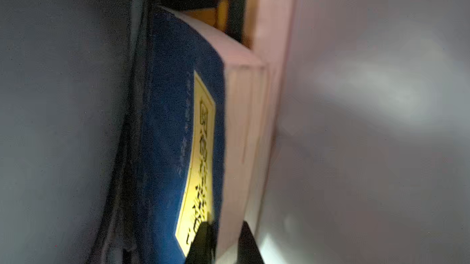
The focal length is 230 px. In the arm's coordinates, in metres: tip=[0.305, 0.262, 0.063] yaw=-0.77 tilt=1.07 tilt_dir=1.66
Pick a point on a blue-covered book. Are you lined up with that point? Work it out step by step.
Blue-covered book: pixel (178, 119)
Spot straight below the gripper: (269, 220)
Error right in the picture ≈ -0.024 m
Error up in the picture ≈ 0.048 m
Picture right, in the arm's axes = (cos(yaw), sin(yaw)) = (cos(-0.77), sin(-0.77)) = (0.718, -0.696)
Picture up, in the arm's axes = (-sin(yaw), cos(yaw)) = (0.696, 0.718)
Move = error right · picture right + error up · picture up = -0.024 · (0.718, -0.696) + 0.048 · (0.696, 0.718) = (0.016, 0.051) m
Target = tip + move = (0.305, 0.262) + (0.016, 0.051) = (0.321, 0.313) m
Distance to move = √(0.016² + 0.051²) = 0.053 m
Lined up (within 0.02 m)? 0.053 ≥ 0.02, so no
